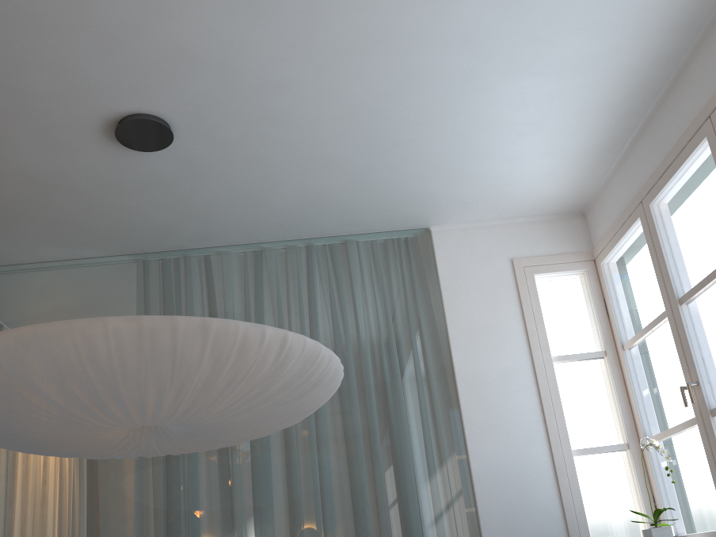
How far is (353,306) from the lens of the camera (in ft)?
13.1

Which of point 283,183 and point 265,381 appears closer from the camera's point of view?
point 265,381

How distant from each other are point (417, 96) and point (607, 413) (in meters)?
29.6

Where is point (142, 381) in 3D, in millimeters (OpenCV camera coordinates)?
(-630, 331, 2046)

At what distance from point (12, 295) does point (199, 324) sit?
8.08ft

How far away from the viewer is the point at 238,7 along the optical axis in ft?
8.30

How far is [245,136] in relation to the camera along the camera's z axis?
126 inches

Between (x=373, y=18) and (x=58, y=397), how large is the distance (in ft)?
5.58

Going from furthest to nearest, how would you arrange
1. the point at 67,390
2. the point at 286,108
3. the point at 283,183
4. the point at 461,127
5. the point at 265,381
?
the point at 283,183
the point at 461,127
the point at 286,108
the point at 265,381
the point at 67,390

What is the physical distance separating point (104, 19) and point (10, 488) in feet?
7.89

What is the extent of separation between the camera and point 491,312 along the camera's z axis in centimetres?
400

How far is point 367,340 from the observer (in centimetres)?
391

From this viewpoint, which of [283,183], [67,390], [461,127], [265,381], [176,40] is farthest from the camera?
[283,183]

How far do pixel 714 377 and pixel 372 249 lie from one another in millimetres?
33637

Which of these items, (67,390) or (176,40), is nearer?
(67,390)

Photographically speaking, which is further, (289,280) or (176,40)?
(289,280)

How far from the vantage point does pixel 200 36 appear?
263 cm

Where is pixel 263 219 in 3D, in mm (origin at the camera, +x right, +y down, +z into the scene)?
(-521, -266, 3910)

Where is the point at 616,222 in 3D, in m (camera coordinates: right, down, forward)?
(1.41, -0.25, 3.81)

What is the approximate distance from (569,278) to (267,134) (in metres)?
39.4

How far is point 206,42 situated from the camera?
8.73ft

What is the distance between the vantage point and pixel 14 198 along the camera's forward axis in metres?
3.45

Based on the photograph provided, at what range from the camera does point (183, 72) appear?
9.16ft
